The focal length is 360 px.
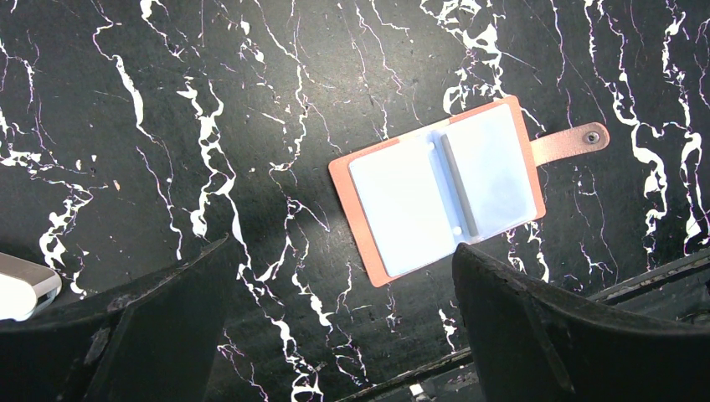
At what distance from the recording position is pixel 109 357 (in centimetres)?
7.0

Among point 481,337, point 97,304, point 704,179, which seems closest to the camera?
point 97,304

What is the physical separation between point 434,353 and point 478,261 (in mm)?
223

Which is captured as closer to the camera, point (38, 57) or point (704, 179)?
point (38, 57)

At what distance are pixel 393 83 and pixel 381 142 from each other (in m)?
0.046

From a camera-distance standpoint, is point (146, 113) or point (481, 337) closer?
point (481, 337)

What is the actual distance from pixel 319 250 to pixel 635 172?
280 mm

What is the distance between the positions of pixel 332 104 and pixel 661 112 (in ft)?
0.918

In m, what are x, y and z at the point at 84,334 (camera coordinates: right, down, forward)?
(-0.047, 0.023, 0.064)

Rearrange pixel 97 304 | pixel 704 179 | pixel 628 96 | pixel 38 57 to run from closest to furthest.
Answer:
pixel 97 304 → pixel 38 57 → pixel 628 96 → pixel 704 179

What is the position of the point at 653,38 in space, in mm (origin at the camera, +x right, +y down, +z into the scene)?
(251, -136, 294)

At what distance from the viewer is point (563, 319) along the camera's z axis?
74 mm

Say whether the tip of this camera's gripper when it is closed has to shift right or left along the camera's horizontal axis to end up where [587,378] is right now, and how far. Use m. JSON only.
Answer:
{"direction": "right", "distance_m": 0.046}

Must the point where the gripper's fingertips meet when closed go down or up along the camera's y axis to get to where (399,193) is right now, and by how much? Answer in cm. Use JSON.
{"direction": "up", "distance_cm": 2.6}

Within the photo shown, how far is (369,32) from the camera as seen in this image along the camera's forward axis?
267 millimetres

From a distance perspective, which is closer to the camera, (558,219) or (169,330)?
(169,330)

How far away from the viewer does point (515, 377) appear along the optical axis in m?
0.093

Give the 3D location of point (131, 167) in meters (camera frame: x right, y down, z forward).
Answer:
(-0.157, -0.027, 0.261)

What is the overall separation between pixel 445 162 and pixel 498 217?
2.41 inches

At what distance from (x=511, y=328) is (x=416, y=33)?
0.239 m

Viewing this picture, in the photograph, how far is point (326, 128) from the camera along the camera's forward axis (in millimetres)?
273

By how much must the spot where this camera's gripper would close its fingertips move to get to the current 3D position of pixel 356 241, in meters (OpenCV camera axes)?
(0.009, 0.012, 0.139)

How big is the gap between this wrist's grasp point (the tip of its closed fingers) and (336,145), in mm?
141

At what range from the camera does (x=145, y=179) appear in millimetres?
263

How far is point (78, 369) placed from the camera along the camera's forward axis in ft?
0.205

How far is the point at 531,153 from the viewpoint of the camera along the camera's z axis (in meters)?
0.289

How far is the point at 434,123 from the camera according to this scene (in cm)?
28.2
